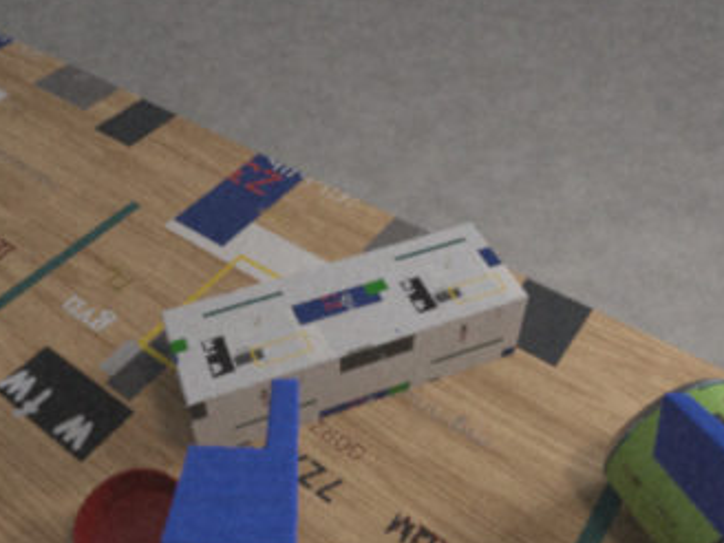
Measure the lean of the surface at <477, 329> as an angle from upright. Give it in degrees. 0
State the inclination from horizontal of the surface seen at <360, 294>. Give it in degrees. 0
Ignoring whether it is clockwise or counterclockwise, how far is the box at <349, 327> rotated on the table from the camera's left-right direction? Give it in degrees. 23
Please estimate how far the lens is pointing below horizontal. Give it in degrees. 47
